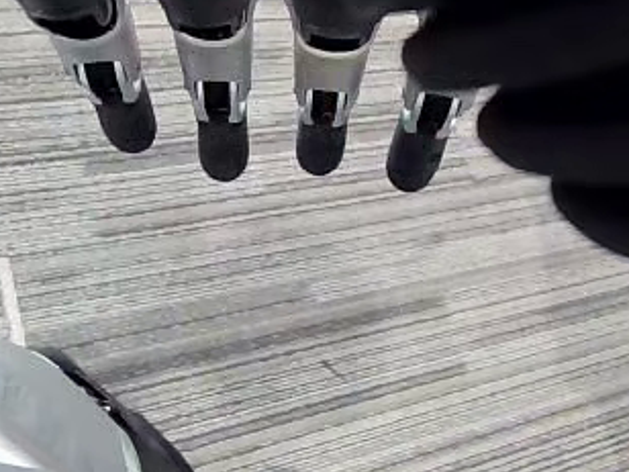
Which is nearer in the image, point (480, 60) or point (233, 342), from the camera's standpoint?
point (480, 60)

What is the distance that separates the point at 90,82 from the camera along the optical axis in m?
0.146

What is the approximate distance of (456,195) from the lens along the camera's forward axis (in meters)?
0.613

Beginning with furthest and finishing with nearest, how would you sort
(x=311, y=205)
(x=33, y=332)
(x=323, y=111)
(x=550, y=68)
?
(x=311, y=205) → (x=33, y=332) → (x=323, y=111) → (x=550, y=68)

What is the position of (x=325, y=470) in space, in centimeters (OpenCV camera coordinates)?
(1.0, 19.7, 51.3)

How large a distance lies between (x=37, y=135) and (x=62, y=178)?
41 millimetres

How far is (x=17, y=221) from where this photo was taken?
50.4 cm

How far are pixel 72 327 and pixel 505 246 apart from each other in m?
0.405

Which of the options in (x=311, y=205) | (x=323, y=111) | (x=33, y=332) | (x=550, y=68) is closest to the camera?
(x=550, y=68)

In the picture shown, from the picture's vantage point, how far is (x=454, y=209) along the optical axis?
60.9 cm

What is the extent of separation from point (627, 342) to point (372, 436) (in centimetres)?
29.4

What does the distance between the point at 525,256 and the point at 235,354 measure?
0.306 m

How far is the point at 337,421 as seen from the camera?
0.526 meters

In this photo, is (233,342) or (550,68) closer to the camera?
(550,68)

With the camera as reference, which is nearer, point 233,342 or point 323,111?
point 323,111

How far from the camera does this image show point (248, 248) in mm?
546

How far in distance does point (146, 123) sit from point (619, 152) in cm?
13.1

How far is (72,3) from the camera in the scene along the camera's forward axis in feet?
0.332

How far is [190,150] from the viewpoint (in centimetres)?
55.7

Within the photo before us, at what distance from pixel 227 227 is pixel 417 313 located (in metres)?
0.191

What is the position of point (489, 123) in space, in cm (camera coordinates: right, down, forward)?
(2.2, -1.4, 7.7)

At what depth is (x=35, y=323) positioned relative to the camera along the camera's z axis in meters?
0.488

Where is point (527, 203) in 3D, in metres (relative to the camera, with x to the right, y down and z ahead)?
(0.222, -0.034, 0.633)
